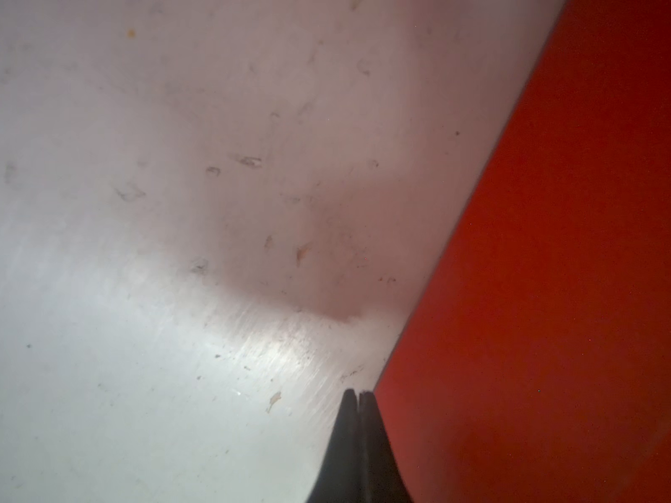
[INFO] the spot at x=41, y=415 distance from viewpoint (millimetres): 106
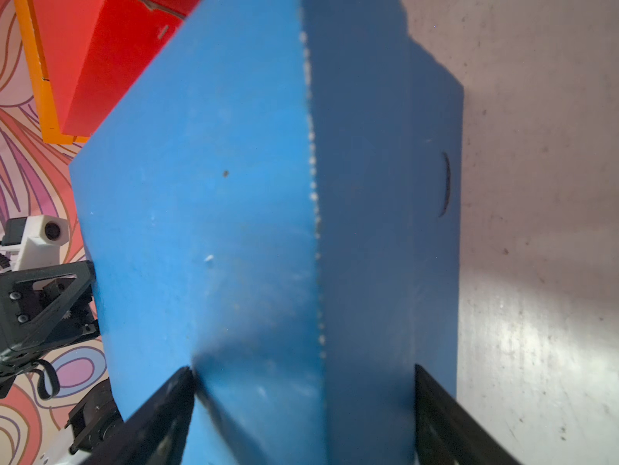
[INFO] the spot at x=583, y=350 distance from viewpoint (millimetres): 112
